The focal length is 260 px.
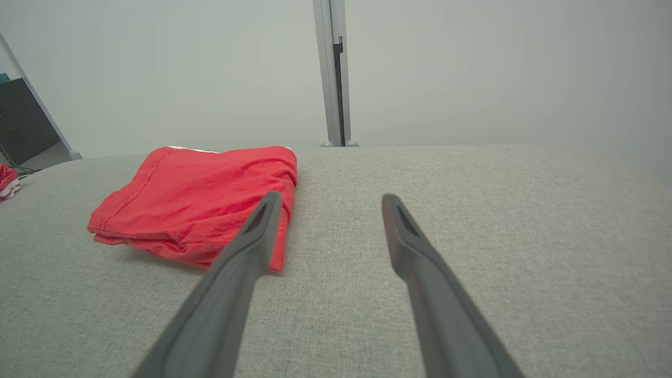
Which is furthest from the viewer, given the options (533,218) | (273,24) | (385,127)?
(385,127)

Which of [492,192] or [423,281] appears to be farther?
[492,192]

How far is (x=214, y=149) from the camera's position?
803 mm

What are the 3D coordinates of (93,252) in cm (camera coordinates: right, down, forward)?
(-24.0, 6.7, 24.7)

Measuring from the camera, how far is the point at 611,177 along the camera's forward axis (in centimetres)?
28.4

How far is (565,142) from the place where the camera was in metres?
0.62

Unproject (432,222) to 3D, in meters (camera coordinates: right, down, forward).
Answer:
(0.092, 0.035, 0.241)

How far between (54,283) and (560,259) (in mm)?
433

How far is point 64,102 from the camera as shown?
794 mm

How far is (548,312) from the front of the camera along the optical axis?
6.44 inches

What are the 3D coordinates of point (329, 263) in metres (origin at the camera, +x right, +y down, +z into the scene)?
(-0.004, 0.064, 0.211)

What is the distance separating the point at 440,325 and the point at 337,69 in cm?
65.4

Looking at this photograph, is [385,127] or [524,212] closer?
[524,212]

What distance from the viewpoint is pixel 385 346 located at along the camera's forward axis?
15.8 cm

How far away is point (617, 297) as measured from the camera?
0.16 m

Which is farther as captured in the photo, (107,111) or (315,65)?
(107,111)

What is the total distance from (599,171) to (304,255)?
0.36m

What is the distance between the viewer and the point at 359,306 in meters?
0.18

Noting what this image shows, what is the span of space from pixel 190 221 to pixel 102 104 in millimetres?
875

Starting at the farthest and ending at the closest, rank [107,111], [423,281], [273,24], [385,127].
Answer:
[107,111] → [385,127] → [273,24] → [423,281]

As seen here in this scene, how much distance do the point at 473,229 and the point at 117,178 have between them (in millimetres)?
490

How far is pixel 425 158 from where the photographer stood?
360 millimetres

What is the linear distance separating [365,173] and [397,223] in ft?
0.80
